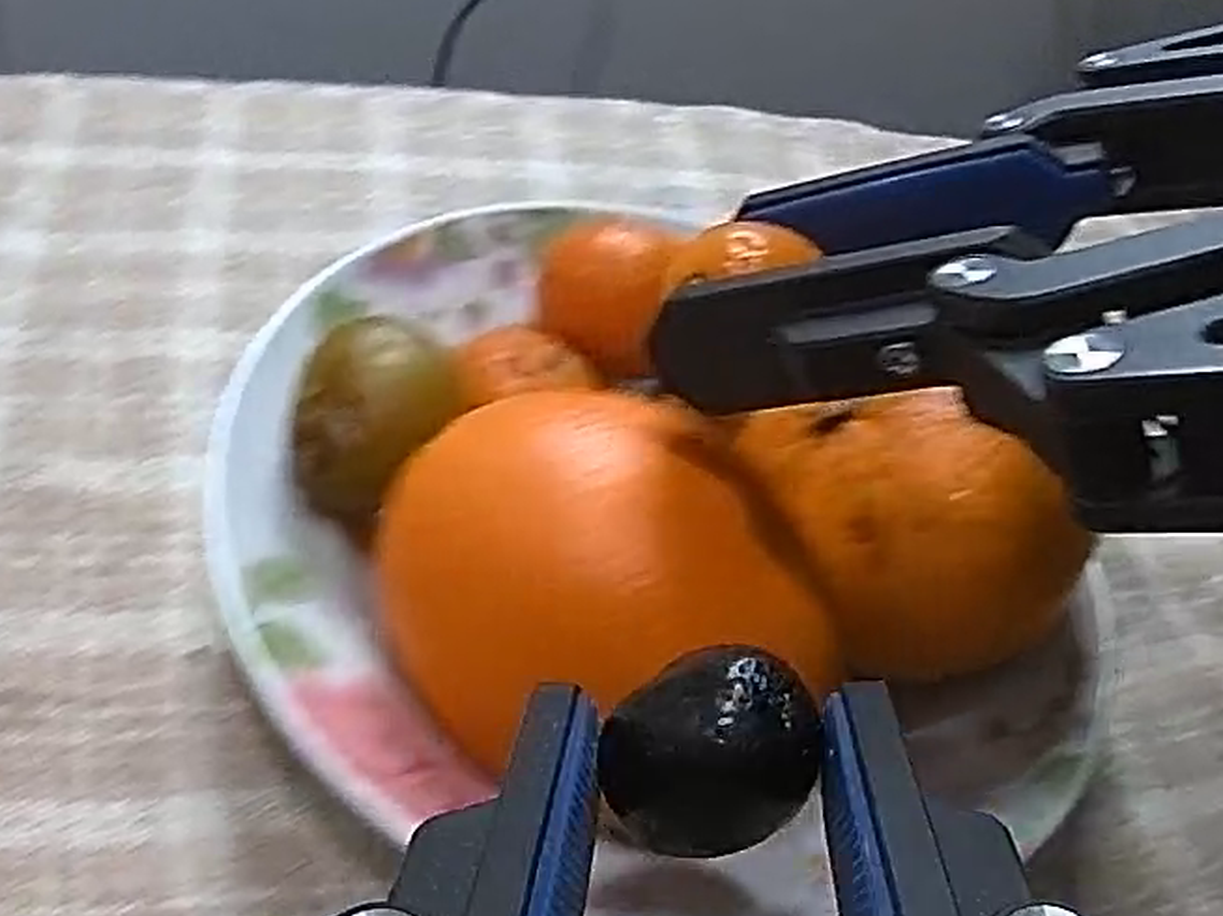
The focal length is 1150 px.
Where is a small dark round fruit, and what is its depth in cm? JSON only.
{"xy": [707, 752], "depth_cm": 11.3}
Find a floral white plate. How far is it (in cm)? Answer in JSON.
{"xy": [1008, 735], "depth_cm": 21.0}
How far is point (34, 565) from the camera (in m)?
0.194
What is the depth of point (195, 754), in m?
0.180
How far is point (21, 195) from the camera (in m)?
0.261
